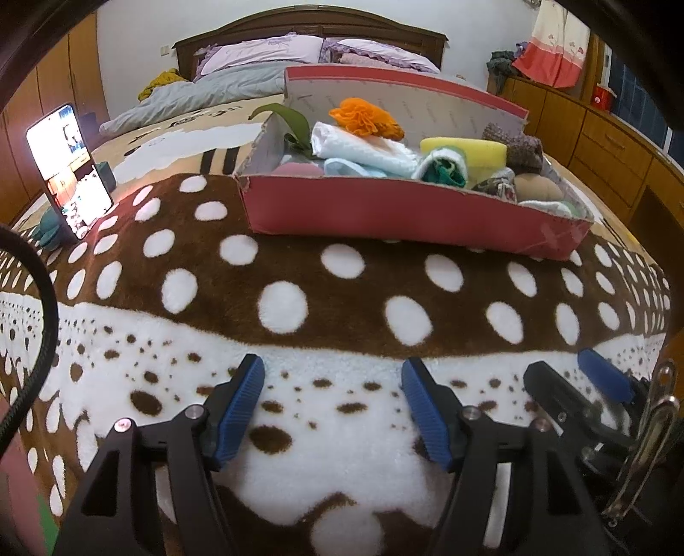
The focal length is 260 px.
In the real scene, the point at (165, 258) and the point at (124, 218) are separated by 0.104 m, point to point.
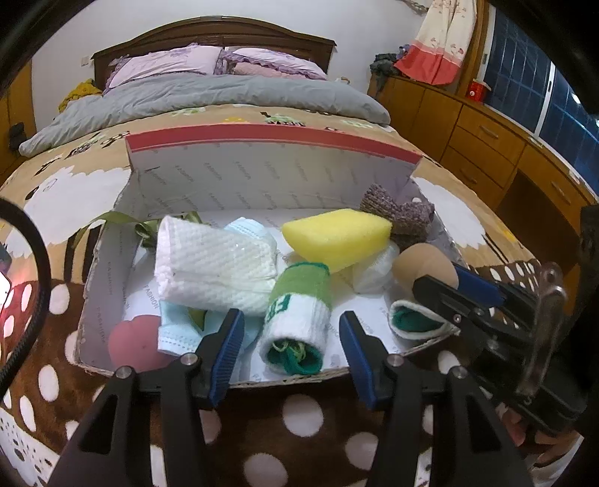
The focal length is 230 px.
In the real scene, the point at (347, 238) and the point at (168, 334) are separated by 0.121 m, point to point.
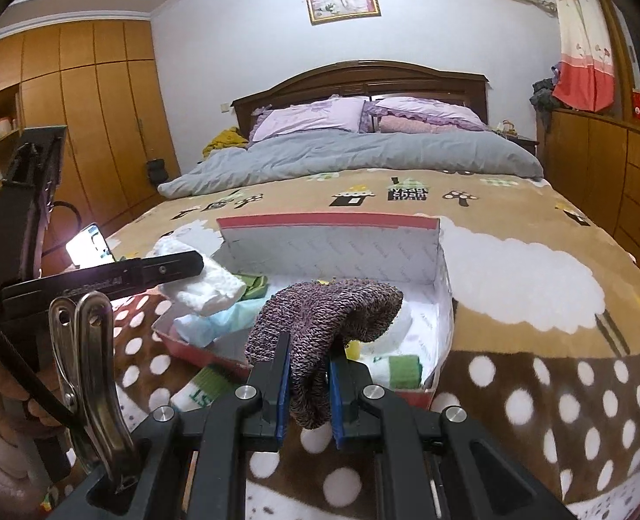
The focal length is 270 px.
In the real scene, the point at (364, 487) and the point at (486, 75) are separated by 2.390 m, point to point.
